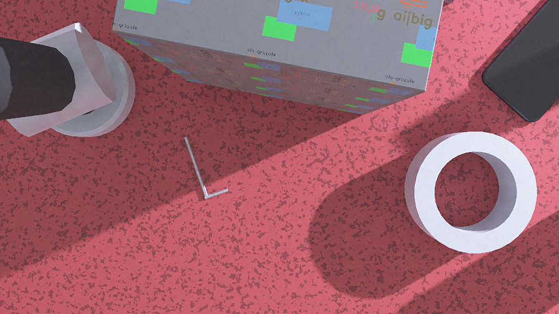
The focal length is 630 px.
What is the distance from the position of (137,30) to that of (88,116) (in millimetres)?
264

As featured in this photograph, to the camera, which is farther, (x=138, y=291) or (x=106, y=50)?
(x=138, y=291)

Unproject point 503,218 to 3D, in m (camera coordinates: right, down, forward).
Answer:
(0.209, 0.058, 0.587)

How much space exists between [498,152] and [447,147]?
0.047 metres

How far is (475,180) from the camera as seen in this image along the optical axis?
2.053 feet

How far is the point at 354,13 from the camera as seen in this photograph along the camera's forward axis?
350 mm

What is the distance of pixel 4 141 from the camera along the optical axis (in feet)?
2.063

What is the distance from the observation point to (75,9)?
24.63 inches

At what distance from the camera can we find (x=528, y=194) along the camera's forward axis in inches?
22.75

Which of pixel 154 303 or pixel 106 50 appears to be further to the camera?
pixel 154 303

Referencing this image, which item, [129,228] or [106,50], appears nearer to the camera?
[106,50]

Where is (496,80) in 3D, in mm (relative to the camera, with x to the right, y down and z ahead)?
(213, -75, 615)

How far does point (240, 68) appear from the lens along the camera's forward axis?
41.8 centimetres

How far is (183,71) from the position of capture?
524mm

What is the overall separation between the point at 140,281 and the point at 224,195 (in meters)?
0.122

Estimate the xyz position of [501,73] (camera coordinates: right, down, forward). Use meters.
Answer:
(0.218, -0.082, 0.615)

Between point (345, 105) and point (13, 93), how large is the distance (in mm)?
280

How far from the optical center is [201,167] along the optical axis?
628 mm

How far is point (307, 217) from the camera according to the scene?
628mm

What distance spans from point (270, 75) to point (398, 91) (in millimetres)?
92

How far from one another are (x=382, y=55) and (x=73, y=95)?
27.2 cm
